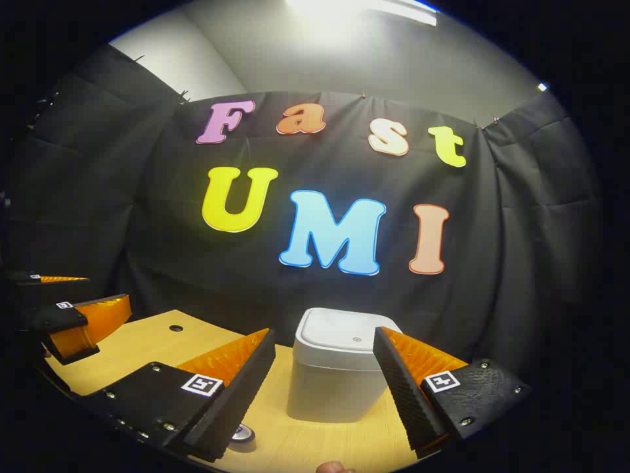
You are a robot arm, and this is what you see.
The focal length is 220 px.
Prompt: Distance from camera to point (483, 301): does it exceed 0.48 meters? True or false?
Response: true

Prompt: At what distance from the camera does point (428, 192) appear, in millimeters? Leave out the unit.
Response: 738

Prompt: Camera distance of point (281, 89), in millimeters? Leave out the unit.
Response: 892

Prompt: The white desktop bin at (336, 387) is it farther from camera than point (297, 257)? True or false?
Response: false

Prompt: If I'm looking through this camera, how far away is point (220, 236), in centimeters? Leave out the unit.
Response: 74

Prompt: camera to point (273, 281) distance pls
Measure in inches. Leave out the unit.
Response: 28

